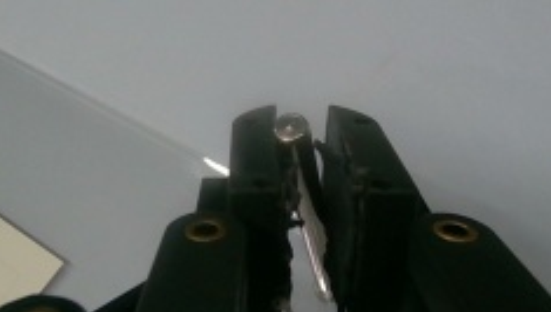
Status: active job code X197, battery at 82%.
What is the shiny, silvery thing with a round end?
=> A metal pin
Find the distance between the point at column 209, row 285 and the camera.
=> 62 millimetres
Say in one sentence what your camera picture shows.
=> It shows a small metal pin between the black fingers of my gripper, against a plain grey background.
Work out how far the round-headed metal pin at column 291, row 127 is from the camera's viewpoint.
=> 96 millimetres
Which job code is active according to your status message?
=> X197
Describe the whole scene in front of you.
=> My two black gripper fingers reach up from the bottom of the view, with a silvery round-headed metal pin between them. Behind them is a plain grey surface, with a clear-looking sheet or panel edge on the left and a pale cream corner at the lower left.
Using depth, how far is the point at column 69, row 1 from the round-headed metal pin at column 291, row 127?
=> 205 millimetres
